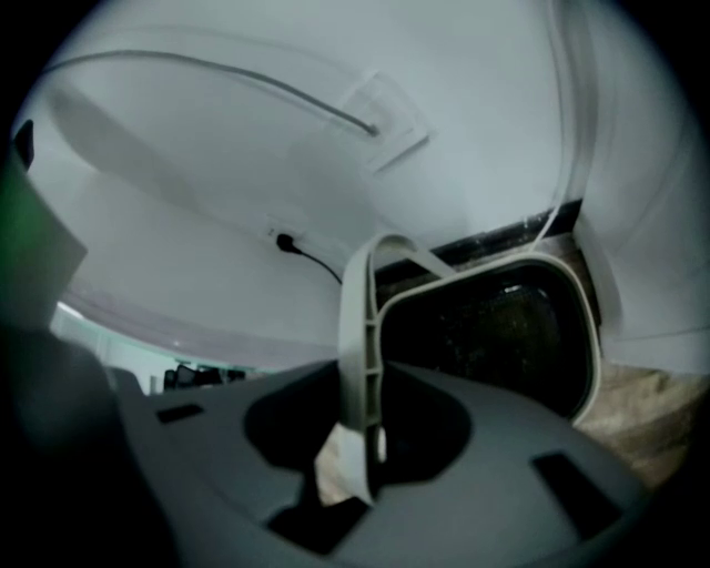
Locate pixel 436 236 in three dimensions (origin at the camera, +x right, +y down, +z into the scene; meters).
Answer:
(0.156, -0.086, 0.304)

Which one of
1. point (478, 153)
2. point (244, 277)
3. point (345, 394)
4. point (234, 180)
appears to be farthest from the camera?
point (244, 277)

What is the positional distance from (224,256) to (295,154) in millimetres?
254

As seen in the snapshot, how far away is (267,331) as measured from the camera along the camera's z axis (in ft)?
1.081

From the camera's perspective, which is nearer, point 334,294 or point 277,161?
point 277,161

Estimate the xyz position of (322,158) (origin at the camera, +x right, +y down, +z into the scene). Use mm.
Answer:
(-43, -155, 182)

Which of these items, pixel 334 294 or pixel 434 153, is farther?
pixel 334 294

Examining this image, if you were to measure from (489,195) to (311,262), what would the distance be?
1.295ft

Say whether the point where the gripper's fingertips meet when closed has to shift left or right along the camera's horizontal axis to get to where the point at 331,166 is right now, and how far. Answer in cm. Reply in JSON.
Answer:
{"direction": "left", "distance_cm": 2.6}

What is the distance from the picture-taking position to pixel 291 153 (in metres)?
0.175

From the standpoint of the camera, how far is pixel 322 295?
426mm

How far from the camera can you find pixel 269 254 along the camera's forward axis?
0.351 metres

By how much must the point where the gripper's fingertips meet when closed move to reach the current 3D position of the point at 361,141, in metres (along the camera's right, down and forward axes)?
(0.012, -0.215, 0.055)

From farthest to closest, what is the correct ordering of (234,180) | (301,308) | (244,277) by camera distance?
1. (301,308)
2. (244,277)
3. (234,180)

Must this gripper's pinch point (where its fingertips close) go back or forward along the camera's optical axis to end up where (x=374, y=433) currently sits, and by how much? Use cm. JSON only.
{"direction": "back", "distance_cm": 2.7}

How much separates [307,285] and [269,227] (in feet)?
0.536

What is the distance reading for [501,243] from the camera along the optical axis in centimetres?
28.8

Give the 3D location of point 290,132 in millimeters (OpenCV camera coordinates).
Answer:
(-78, -174, 151)

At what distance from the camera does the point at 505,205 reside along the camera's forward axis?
0.215 meters

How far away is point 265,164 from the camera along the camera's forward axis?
0.186m

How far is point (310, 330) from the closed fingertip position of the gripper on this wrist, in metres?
0.314

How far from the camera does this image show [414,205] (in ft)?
0.792

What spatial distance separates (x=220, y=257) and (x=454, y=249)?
49.3 cm

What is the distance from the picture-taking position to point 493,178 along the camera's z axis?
17.9cm

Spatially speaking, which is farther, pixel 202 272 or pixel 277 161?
pixel 202 272

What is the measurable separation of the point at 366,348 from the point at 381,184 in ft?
0.697

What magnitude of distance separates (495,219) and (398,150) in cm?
22.3
